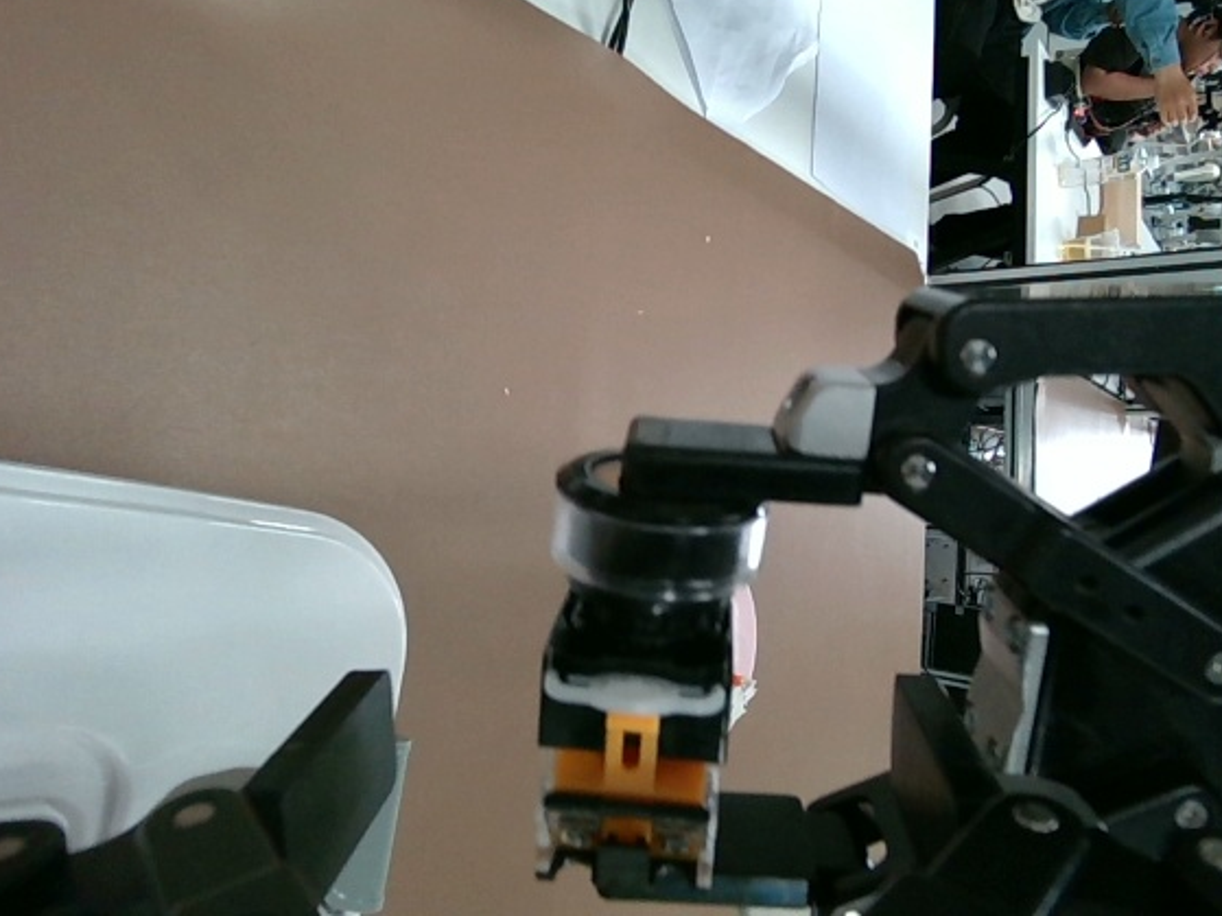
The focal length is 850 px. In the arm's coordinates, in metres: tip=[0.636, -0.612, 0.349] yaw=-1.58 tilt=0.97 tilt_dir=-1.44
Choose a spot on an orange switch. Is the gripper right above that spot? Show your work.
Orange switch: at (630, 772)
Going straight down, the gripper lands at: (170, 607)
Gap right in the picture ~ -0.017 m (measured in the arm's xy plane; from this camera angle, the point appears right of the landing spot)
Gap up in the picture ~ -0.002 m
Picture right, in the arm's axes = (cos(yaw), sin(yaw)) = (cos(-1.58), sin(-1.58)) = (-0.009, -1.000)
Picture up, in the arm's axes = (-sin(yaw), cos(yaw)) = (1.000, -0.009)
Move = gap right * picture right + gap up * picture up = -0.017 * (-0.009, -1.000) + (-0.002) * (1.000, -0.009) = (-0.002, 0.017) m
Goal = tip + move = (0.636, -0.612) + (-0.002, 0.017) = (0.634, -0.595) m
Distance to move = sqrt((-0.002)**2 + 0.017**2) = 0.017 m
Lined up (within 0.02 m)? 0.017 < 0.02, so yes
